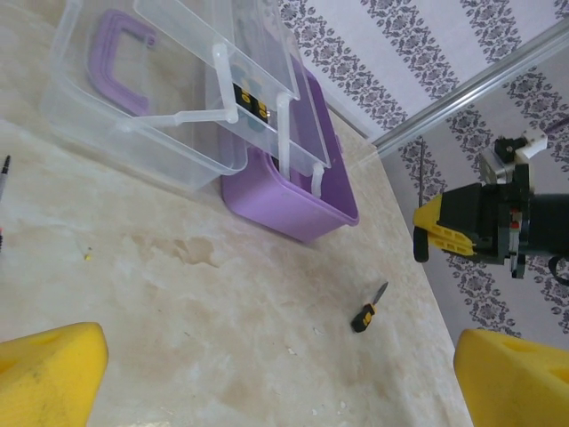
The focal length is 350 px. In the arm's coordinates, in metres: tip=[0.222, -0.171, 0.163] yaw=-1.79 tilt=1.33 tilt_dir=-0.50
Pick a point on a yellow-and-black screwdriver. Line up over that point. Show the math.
Yellow-and-black screwdriver: pixel (362, 319)
Spot straight below the gripper: below the picture
Gap right in the picture ≈ 0.288 m
Gap up in the picture ≈ 0.157 m
Picture right, in the arm's axes = (cos(yaw), sin(yaw)) = (cos(-1.79), sin(-1.79)) = (-0.217, -0.976)
Picture up, in the arm's axes = (-sin(yaw), cos(yaw)) = (0.976, -0.217)
Move = gap right × picture right + gap up × picture up = 0.288 × (-0.217, -0.976) + 0.157 × (0.976, -0.217) = (0.091, -0.315) m
New position = tip + move = (0.222, -0.171) + (0.091, -0.315) = (0.313, -0.486) m
Length of the move = √(0.091² + (-0.315)²) = 0.328 m
Lined up to begin with (within 0.02 m)? 0.328 ≥ 0.02, so no
